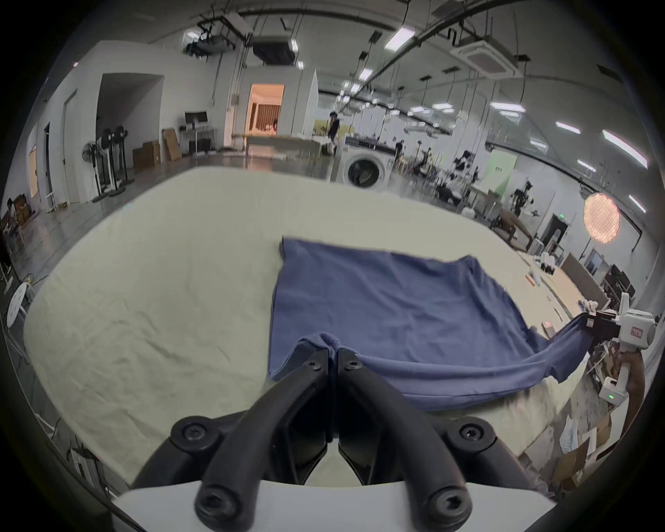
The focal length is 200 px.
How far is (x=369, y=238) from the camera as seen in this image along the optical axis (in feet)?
1.763

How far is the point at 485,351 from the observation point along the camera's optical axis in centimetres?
29.3

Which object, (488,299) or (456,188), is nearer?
(488,299)

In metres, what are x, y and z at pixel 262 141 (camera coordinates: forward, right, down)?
(1.599, -0.697, -1.234)

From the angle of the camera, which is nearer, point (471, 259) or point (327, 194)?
point (471, 259)

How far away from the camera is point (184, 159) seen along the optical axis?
3.596 meters

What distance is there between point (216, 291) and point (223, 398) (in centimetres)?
17.4

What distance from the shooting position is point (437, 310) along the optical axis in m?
0.361

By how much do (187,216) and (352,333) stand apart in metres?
0.521

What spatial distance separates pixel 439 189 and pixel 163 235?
17.953 ft

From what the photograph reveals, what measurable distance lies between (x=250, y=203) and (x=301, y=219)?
0.187 metres

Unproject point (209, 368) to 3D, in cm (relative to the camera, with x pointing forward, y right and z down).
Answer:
(19.0, -15.4, 12.7)

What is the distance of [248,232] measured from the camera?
0.440 meters

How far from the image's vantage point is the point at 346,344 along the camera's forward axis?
0.885 ft

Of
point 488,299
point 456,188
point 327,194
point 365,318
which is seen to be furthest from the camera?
point 456,188

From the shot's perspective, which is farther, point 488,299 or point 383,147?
point 383,147

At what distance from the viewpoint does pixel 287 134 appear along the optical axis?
549.1cm

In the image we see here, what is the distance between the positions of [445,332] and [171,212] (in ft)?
2.513

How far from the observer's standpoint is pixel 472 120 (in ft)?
14.535

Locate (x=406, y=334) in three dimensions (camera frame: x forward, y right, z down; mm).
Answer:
(302, 123, 115)

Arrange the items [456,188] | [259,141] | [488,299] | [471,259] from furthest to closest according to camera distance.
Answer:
[456,188] > [259,141] > [471,259] > [488,299]

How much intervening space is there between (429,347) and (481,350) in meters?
0.137

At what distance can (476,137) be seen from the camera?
4786 millimetres
